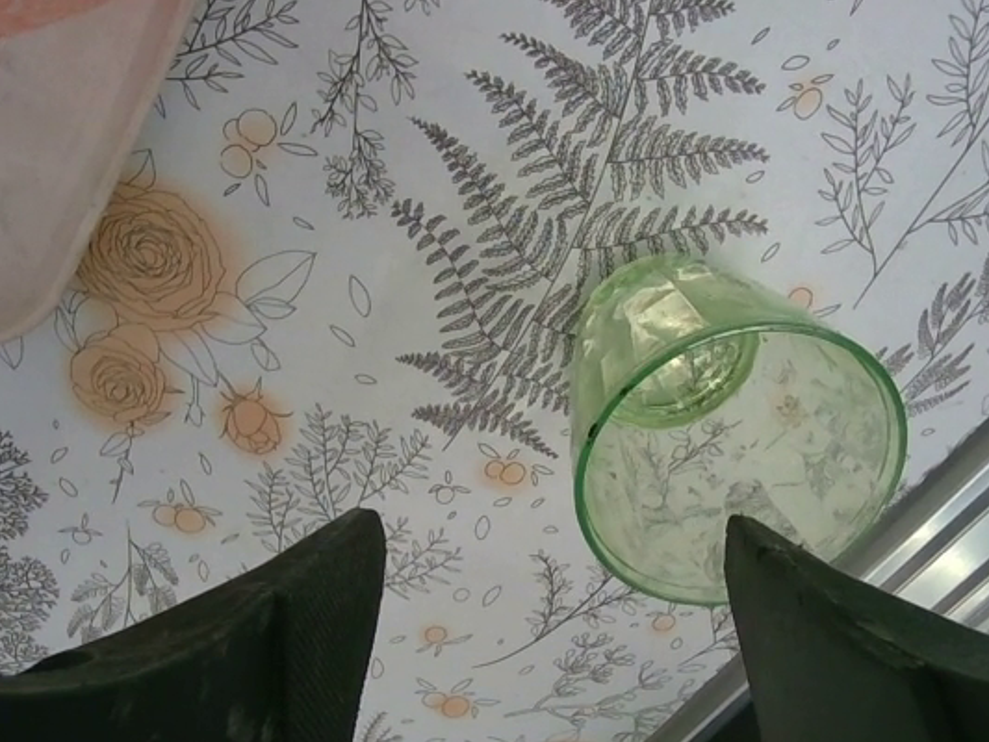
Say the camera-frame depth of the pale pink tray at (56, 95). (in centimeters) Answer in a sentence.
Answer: The depth is 17.3 cm.
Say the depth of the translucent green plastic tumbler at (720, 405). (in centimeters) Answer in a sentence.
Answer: The depth is 23.5 cm.
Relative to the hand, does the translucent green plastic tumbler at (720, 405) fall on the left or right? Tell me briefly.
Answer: Right, that's it.
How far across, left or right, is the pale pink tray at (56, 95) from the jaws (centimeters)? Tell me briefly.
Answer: Probably 12.0 cm left.
